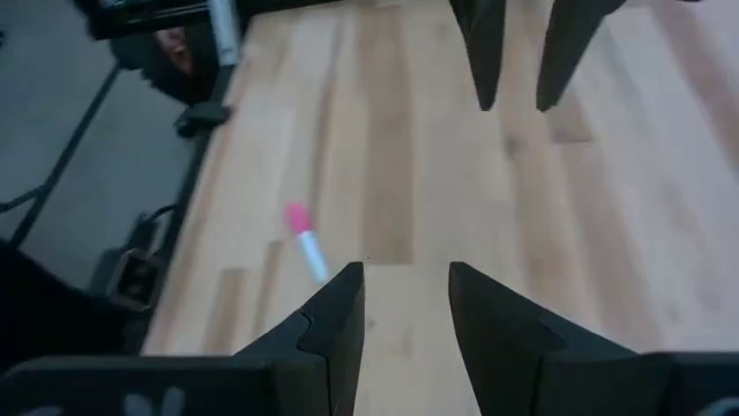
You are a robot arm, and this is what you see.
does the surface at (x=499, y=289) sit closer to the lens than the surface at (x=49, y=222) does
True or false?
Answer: true
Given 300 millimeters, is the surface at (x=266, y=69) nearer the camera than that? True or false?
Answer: false
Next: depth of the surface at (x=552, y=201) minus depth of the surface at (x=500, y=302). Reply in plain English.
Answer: By about 240 millimeters.
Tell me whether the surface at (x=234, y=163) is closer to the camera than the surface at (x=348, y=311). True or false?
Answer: false
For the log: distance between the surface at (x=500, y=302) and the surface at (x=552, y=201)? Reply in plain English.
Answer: 273 millimeters or so.
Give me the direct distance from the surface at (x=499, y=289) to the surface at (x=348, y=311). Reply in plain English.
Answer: Close to 36 millimeters.
